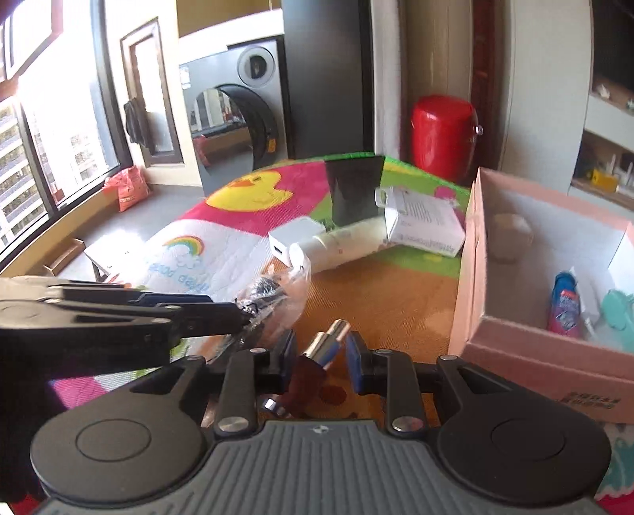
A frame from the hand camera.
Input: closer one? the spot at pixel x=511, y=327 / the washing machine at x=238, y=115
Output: the spot at pixel x=511, y=327
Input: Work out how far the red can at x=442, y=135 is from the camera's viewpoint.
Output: approx. 90.8 cm
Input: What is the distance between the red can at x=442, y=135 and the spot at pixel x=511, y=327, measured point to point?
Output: approx. 100.3 cm
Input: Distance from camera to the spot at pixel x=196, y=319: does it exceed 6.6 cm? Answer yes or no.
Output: yes
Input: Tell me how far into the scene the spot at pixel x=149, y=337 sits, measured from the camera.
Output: approx. 9.5 cm
